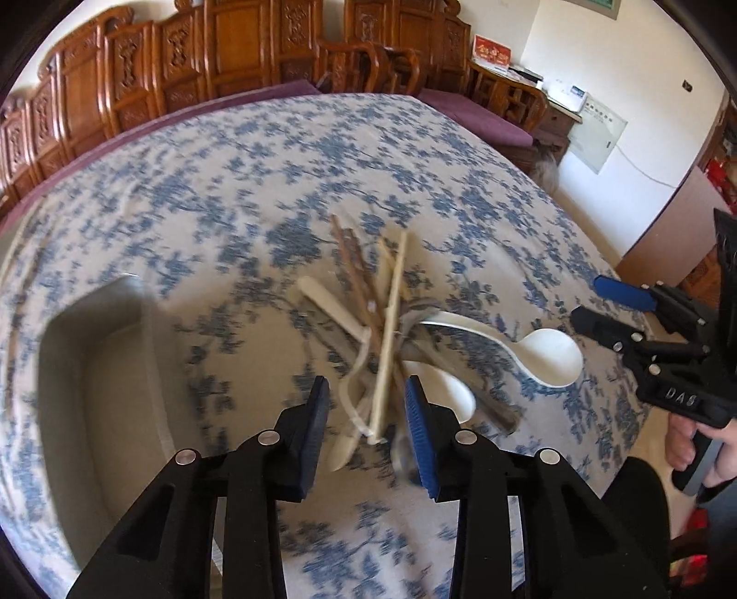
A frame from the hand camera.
Q1. Who's farther from the camera here, the point at column 485, row 447 or the point at column 390, row 371?
A1. the point at column 390, row 371

Q2. Report the depth value at the point at column 314, row 516. Use mm.
A2. 135mm

Q3. Tell me the distance from the viewpoint to the point at column 153, row 231. Use mm.
A3. 230mm

Q4. For this image, determine the depth of the point at column 204, row 285. Use mm.
A4. 206mm

